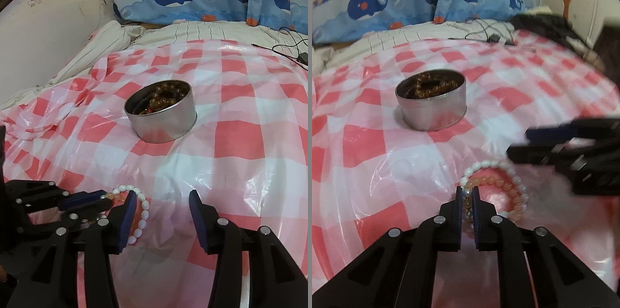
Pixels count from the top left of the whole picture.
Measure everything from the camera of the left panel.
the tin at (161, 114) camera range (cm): 16.0
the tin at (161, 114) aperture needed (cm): 8.7
